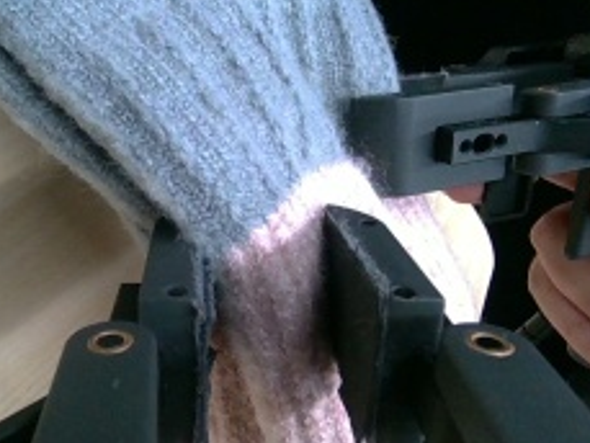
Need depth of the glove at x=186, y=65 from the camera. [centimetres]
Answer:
10 centimetres
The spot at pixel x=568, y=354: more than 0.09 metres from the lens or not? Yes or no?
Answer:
yes
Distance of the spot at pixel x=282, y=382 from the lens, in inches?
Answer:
4 inches
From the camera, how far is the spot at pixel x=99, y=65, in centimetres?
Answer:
9 centimetres
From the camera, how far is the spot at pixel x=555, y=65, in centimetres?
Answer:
18 centimetres
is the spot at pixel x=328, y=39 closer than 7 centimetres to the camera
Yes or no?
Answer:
no
